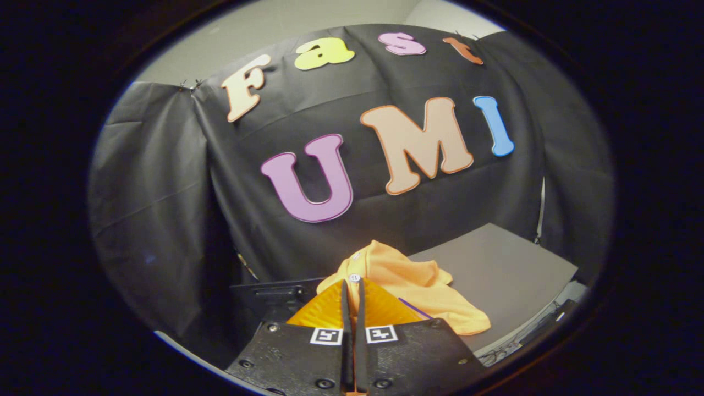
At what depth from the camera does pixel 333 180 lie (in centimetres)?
53.3

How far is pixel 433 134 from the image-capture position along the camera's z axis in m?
0.487

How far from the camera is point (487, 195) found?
1.749 ft

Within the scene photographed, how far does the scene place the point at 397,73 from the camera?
44.4 cm

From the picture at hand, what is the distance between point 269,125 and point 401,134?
419mm

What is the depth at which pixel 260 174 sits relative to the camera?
1.748 ft

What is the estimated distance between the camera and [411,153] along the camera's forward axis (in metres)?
0.506

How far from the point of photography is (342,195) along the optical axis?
0.547 meters

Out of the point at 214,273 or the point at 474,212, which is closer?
the point at 214,273

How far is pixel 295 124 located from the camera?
48.5 centimetres

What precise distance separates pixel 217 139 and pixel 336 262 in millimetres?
702

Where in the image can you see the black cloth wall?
[165,192]

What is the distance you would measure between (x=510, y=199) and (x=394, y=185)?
0.508m

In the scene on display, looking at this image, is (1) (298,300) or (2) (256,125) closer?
(1) (298,300)

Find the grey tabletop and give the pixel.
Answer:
[506, 264]

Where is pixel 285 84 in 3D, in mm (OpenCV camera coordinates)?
(-242, -468, 442)

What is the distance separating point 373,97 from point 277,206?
51.4cm

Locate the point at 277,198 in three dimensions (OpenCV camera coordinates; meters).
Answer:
(-0.262, -0.024, 0.557)
